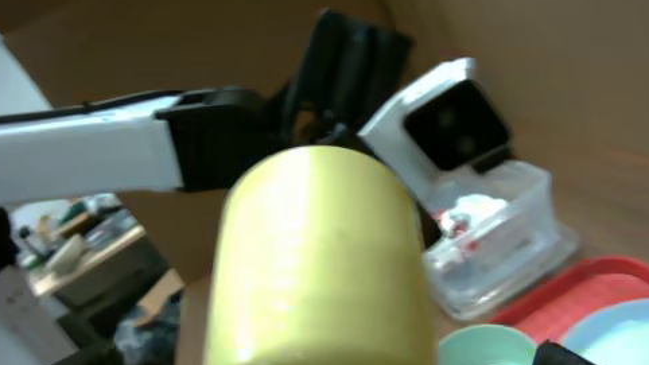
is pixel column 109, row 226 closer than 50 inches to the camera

nope

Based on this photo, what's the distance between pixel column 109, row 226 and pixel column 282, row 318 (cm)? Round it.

Straight line: 262 centimetres.

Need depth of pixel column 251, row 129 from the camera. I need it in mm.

Approximately 275 millimetres.

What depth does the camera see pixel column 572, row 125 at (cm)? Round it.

Close to 71 centimetres.

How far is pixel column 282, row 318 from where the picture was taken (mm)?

I'd estimate 97 millimetres.

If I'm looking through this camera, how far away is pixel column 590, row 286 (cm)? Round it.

I'd say 47 centimetres.

